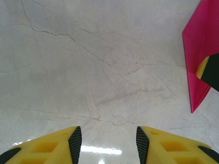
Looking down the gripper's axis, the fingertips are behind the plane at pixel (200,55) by 6.1 inches.
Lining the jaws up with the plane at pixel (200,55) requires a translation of 6.2 inches right and 0.6 inches up.
